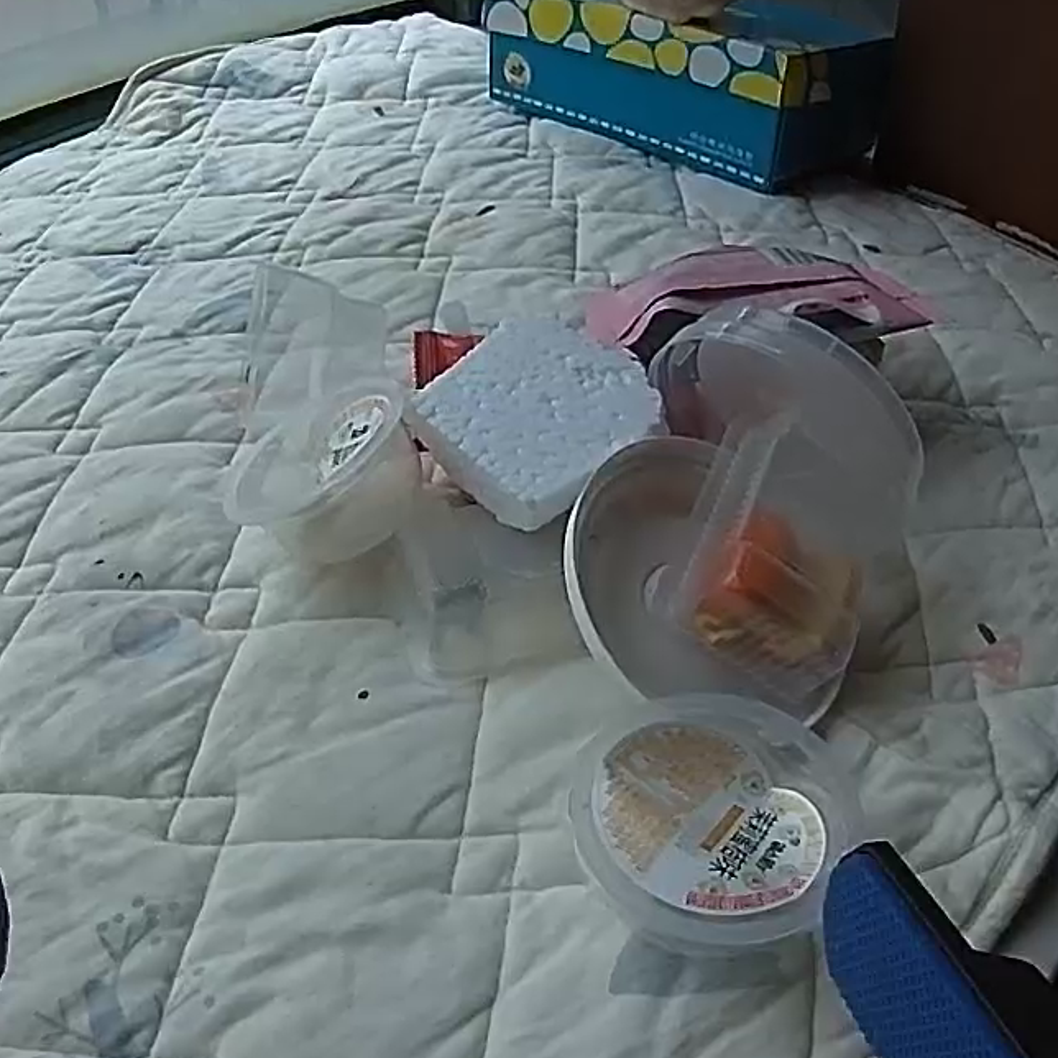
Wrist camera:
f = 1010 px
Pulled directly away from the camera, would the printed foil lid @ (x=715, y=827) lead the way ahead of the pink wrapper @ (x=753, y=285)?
no
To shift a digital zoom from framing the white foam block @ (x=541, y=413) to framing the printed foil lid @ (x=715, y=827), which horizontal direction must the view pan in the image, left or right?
right
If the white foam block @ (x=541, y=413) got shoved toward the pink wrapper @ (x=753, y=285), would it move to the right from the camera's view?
yes
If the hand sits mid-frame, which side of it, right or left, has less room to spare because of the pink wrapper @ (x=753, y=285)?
right
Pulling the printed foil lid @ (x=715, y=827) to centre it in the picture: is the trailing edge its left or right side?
right
